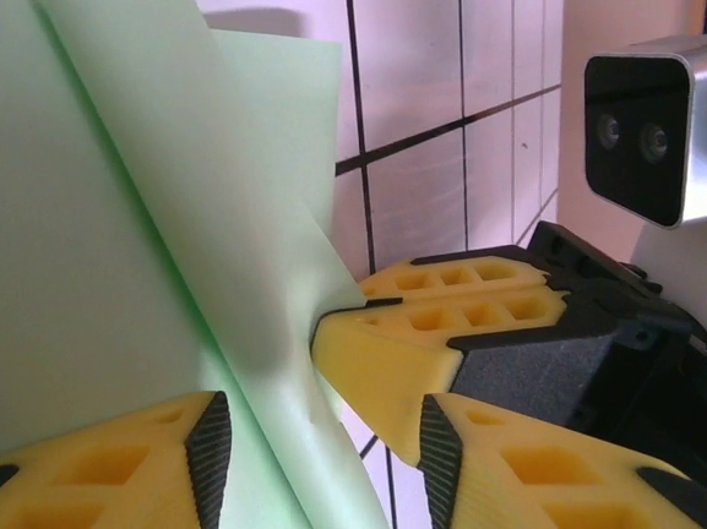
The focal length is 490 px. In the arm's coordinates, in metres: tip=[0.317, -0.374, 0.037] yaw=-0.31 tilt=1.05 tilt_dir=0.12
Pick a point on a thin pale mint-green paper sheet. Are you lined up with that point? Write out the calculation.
Thin pale mint-green paper sheet: pixel (259, 265)
Going straight down, the gripper lands at: (245, 391)
Gap right in the image ≈ 0.001 m
Gap up in the image ≈ 0.028 m
Image right, in the arm's axes = (cos(yaw), sin(yaw)) = (cos(-0.31), sin(-0.31)) = (0.952, -0.305)
Image up, in the arm's axes = (-sin(yaw), cos(yaw)) = (0.305, 0.952)
Move = gap right · image right + gap up · image up = 0.001 · (0.952, -0.305) + 0.028 · (0.305, 0.952) = (0.009, 0.026) m
New position = tip + move = (0.317, -0.374) + (0.009, 0.026) = (0.326, -0.348) m
Distance to move = √(0.009² + 0.026²) = 0.028 m
Lined up (within 0.02 m)? 0.028 ≥ 0.02, so no
